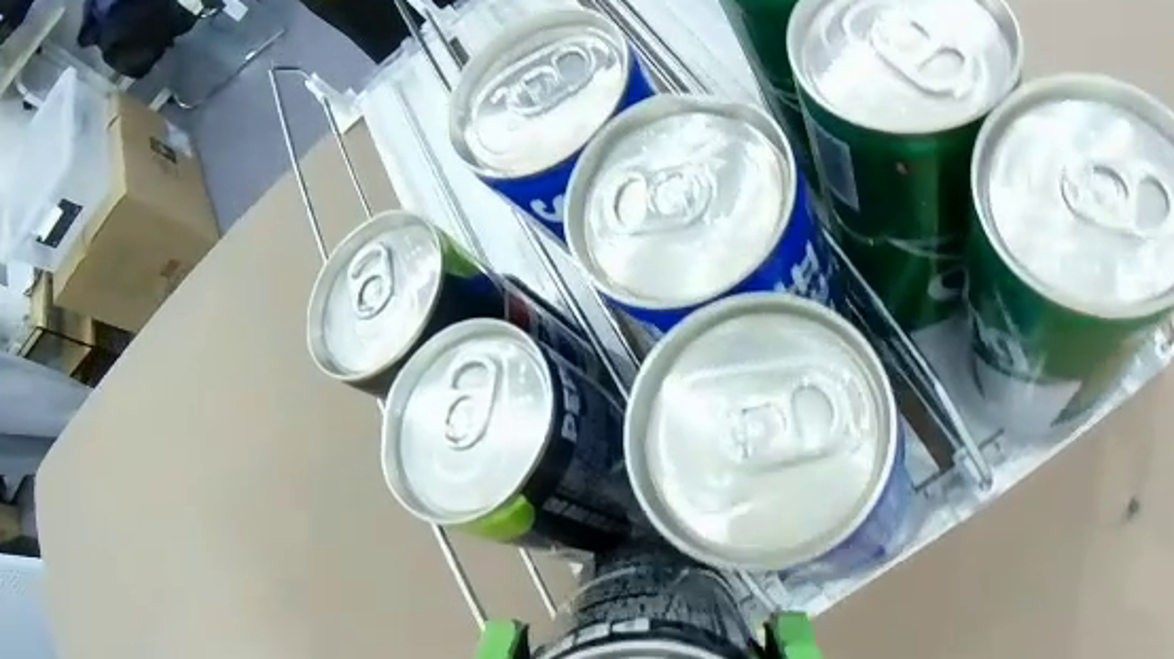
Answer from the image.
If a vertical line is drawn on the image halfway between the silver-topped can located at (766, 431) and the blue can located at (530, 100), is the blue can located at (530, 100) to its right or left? Left
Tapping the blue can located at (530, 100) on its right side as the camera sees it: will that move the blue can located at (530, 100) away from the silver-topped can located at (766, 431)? Yes
